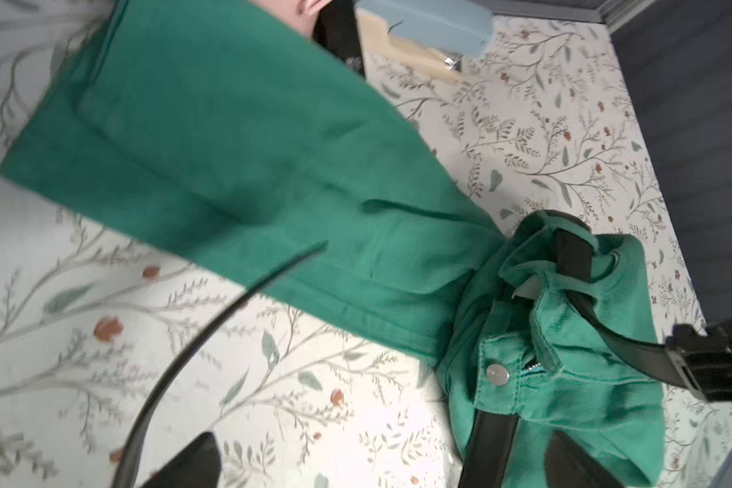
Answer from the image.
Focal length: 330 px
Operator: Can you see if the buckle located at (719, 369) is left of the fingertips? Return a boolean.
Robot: False
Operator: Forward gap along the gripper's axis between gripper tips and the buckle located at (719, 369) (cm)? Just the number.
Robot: 5.1
